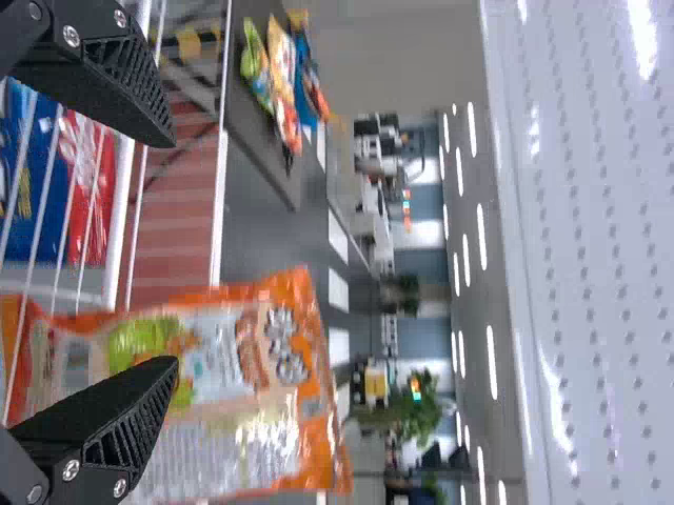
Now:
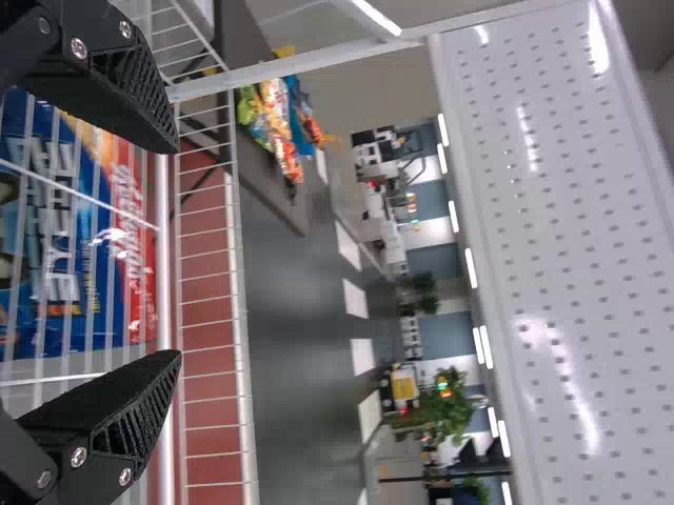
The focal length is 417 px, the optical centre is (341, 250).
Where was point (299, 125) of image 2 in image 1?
[304, 92]
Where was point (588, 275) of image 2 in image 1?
[640, 241]
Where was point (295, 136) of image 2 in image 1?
[298, 102]
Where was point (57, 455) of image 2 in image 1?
on the gripper
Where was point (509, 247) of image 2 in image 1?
[546, 198]
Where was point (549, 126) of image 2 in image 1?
[610, 62]
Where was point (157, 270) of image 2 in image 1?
[115, 184]
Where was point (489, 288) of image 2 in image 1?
[516, 244]
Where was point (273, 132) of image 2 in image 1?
[276, 93]
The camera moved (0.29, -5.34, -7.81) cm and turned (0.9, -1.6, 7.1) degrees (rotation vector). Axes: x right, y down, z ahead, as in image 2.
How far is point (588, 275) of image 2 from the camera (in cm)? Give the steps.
In image 1: (640, 241)
Lens distortion: small
Corrected for the turn = (640, 241) rotated by (-0.9, 1.6, -7.1) degrees = (655, 209)
Shift in x = 655 − 588 = 67 px
Pixels from centre = 655 − 341 = 314 px
Depth = (focal length × move right − pixels from centre × move ahead) / shift = (417 × 0.29 − 314 × (-7.81)) / 67 = (120.93 − (-2452.34)) / 67 = 2573.27 / 67 = 38.4 cm
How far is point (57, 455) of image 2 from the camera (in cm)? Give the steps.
In image 1: it moves with the camera, so can't triangulate
Depth by eye ≈ 9.2 cm
